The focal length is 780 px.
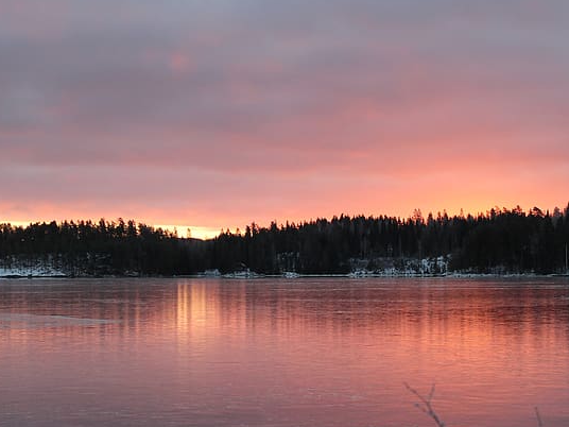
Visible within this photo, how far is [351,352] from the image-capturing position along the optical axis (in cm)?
2539

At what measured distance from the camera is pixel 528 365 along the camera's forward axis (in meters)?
21.9

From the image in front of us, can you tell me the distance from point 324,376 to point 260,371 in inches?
78.6

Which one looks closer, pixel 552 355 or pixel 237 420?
pixel 237 420

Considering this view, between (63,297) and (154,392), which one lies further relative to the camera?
(63,297)

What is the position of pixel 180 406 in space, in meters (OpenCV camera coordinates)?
(-2.19, 4.09, 16.55)

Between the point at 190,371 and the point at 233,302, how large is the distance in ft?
133

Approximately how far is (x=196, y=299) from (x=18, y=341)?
130 ft

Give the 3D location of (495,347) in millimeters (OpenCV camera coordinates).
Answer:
(7223, 4606, 26310)

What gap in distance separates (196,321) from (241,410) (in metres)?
24.8

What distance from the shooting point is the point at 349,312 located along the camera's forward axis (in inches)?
1798

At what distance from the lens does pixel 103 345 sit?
1097 inches

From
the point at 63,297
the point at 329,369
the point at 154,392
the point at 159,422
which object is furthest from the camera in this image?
the point at 63,297

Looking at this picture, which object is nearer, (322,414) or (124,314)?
(322,414)

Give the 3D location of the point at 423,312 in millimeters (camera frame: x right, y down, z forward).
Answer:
(8151, 5847, 45453)

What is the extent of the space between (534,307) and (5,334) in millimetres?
31072

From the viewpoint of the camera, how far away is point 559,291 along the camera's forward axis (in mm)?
74411

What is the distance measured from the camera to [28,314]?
149 feet

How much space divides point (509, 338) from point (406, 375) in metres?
10.3

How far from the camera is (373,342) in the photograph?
28430 millimetres

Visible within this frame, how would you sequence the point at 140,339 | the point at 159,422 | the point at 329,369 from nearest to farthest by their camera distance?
the point at 159,422, the point at 329,369, the point at 140,339

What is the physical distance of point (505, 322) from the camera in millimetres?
36654

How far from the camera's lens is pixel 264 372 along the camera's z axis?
21.2 meters
